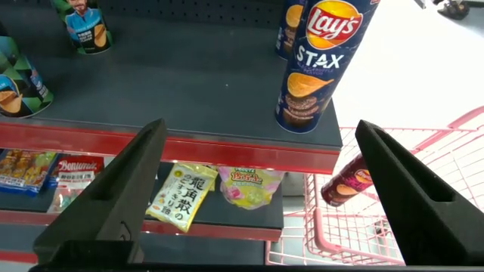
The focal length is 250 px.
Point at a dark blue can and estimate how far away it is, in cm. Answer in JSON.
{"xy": [335, 19], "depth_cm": 21.8}
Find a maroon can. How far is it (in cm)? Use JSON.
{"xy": [349, 183], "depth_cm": 54.9}
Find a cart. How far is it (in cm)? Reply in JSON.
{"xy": [346, 224], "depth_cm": 111.5}
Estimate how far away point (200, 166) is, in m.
0.750
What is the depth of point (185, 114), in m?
0.359
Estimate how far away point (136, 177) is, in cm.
9.2
